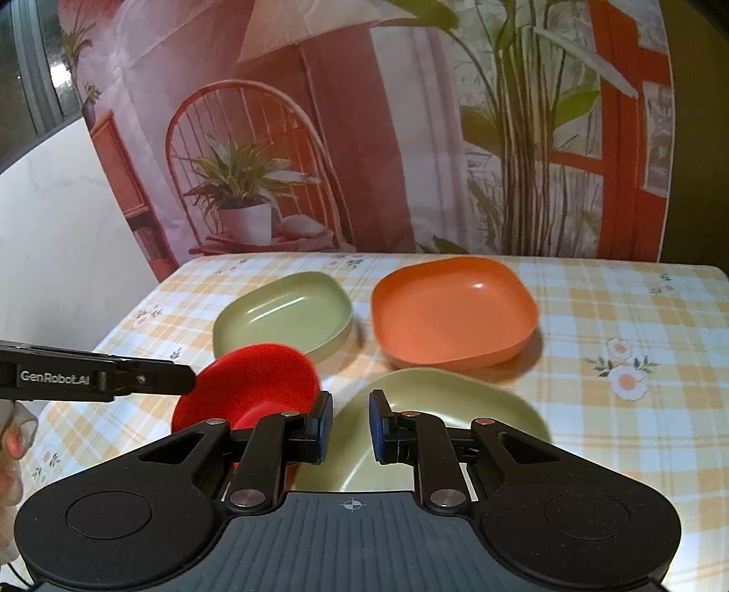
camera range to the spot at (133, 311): 52.2 cm
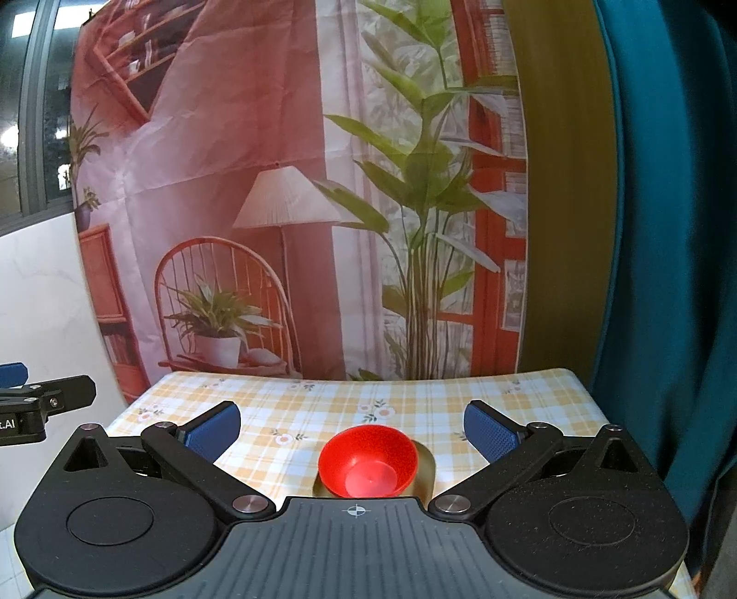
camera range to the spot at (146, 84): 59.6 cm
